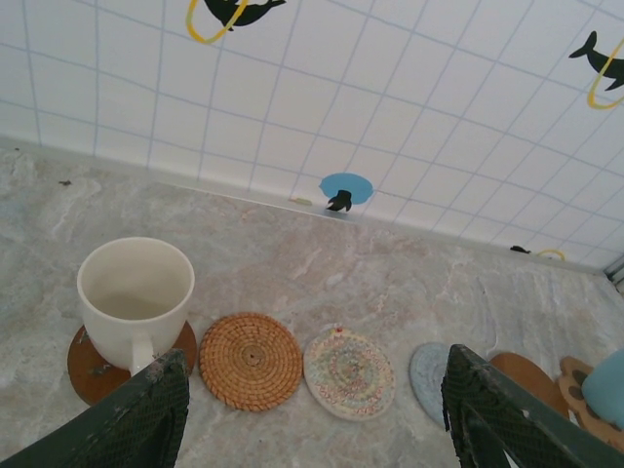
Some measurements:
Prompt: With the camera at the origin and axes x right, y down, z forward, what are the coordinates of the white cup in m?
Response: (-0.152, 0.039, 0.330)

